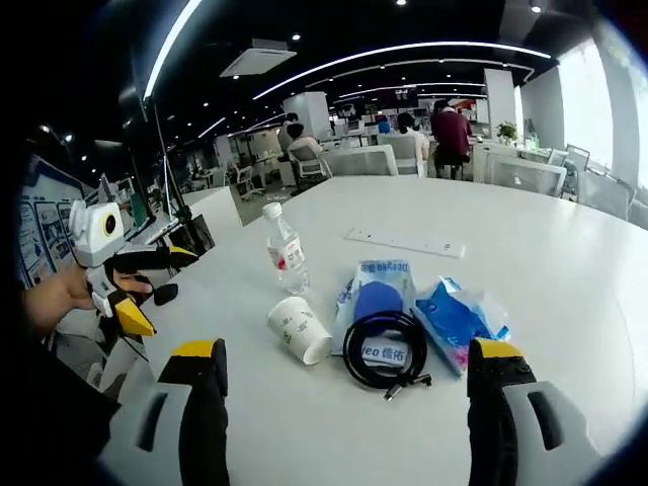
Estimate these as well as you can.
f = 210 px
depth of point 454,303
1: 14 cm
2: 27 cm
2
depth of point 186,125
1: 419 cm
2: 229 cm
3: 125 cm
1
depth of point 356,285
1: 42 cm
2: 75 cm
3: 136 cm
1
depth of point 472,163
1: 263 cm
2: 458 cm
1
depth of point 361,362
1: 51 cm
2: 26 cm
2
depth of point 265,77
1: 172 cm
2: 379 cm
2
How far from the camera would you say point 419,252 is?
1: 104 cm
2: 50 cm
2
